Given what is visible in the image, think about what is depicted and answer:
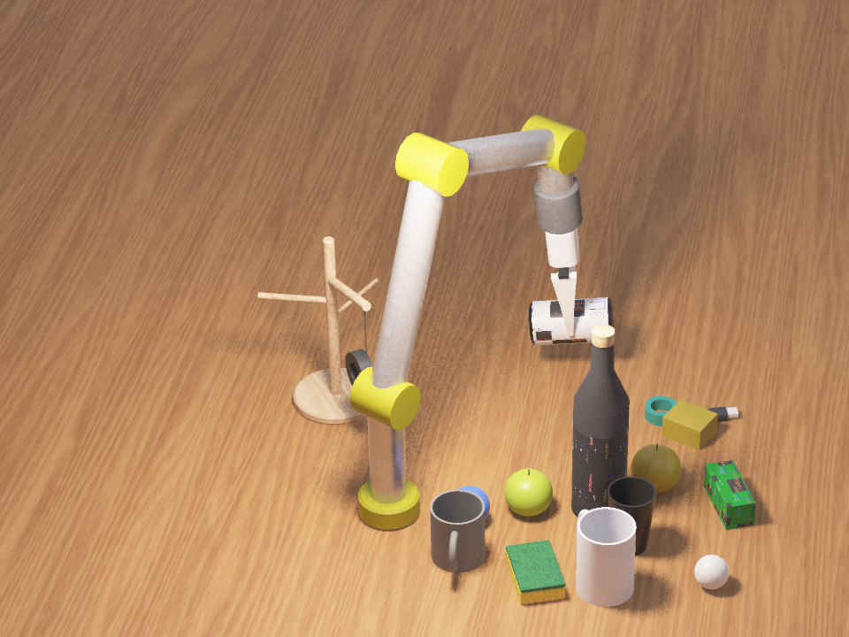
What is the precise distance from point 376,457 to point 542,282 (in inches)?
25.66

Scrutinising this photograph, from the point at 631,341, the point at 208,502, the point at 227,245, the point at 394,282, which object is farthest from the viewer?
the point at 227,245

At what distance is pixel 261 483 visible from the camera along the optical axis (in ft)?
11.23

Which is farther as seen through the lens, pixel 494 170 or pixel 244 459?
pixel 244 459

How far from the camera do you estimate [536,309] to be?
3.57 metres

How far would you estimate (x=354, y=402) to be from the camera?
3.25 m

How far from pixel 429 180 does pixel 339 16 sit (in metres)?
1.55

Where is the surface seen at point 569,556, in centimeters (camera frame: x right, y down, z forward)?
(19.8, 32.5, 327.8)

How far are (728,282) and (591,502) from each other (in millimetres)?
646

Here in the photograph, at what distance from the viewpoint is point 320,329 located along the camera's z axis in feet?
12.26

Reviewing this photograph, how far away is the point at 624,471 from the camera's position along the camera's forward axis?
3.30 metres

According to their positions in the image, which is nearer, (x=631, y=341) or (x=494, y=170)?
(x=494, y=170)

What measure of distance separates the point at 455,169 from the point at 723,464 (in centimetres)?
60.3

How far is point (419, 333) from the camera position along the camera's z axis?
372.0 cm

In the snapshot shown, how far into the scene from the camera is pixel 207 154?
418.0 centimetres

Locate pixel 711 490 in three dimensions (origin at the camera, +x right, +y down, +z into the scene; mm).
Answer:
(401, 241, 3361)

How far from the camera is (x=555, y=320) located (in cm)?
355.8

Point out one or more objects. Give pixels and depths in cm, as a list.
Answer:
- bottle (599, 427): 323.8 cm
- plug (725, 413): 351.4 cm
